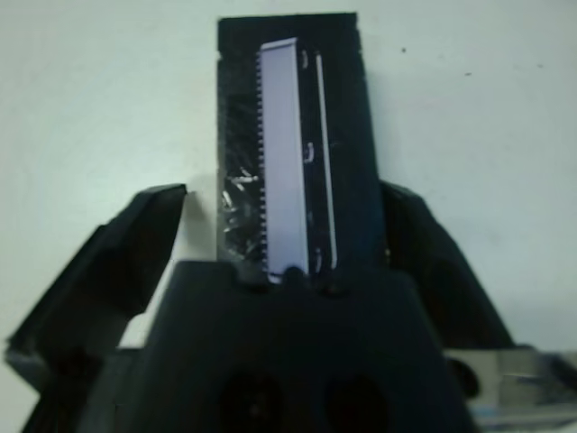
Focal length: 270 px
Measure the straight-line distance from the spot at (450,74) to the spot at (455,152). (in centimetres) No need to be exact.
4 cm
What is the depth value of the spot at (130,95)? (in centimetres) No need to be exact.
11 cm
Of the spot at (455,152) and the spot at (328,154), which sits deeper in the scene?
The spot at (455,152)
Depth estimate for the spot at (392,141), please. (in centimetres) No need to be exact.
11 cm
